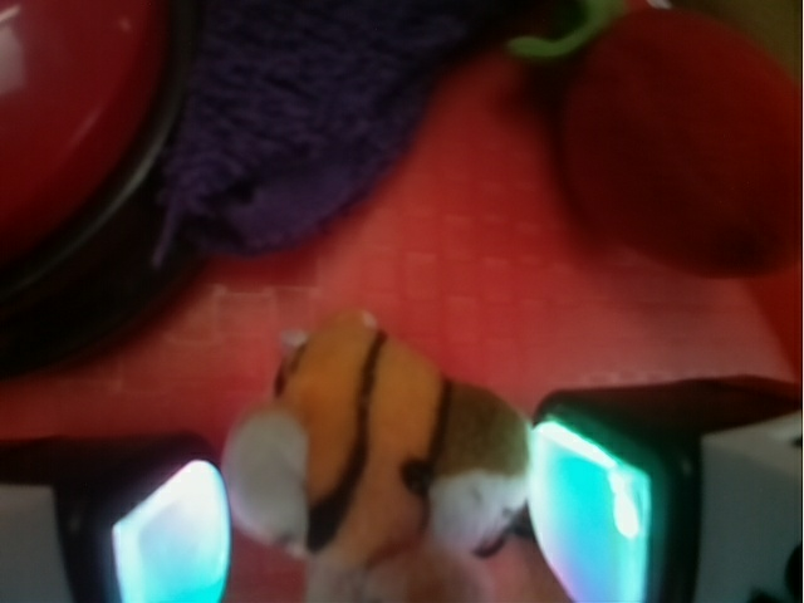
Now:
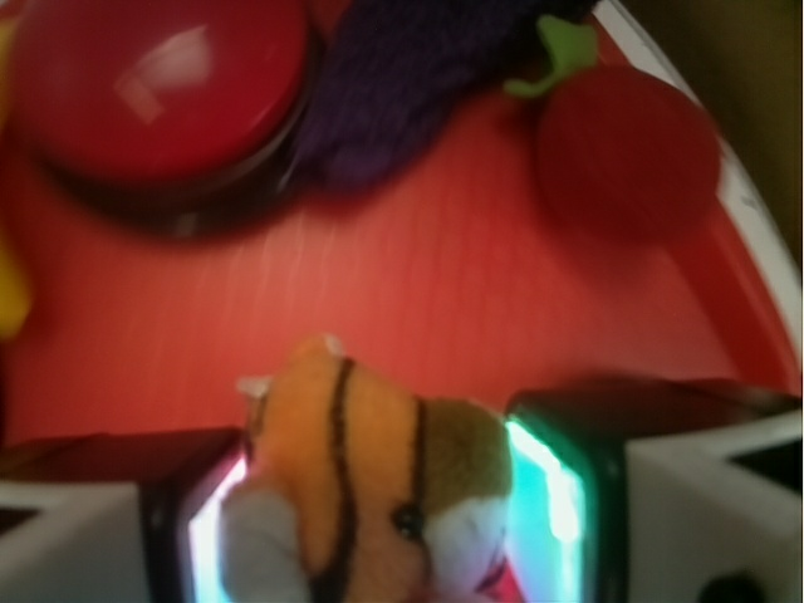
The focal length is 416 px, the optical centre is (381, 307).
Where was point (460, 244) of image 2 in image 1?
[469, 291]
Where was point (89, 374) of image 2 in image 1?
out of view
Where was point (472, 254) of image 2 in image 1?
[488, 303]
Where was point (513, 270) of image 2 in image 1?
[546, 318]
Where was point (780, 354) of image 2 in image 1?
out of view
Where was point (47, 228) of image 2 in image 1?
out of view
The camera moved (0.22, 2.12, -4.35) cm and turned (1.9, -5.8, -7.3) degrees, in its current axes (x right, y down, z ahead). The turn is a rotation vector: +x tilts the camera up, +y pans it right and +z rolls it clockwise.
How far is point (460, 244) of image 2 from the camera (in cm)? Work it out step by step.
Match in image 1: (469, 291)
Lens distortion: small
Corrected for the turn = (469, 291) rotated by (-1.9, 5.8, 7.3) degrees = (514, 319)
Shift in y = 319 - 244 = 75 px
Pixels from centre = 319 - 307 = 12 px
Depth = (focal length * move down - pixels from centre * move ahead) / shift = (416 * 2.12 - 12 * (-4.35)) / 75 = (881.92 - (-52.2)) / 75 = 934.12 / 75 = 12.5 cm
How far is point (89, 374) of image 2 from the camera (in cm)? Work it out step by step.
Match in image 1: out of view, so can't triangulate
Depth by eye ≈ 10.6 cm
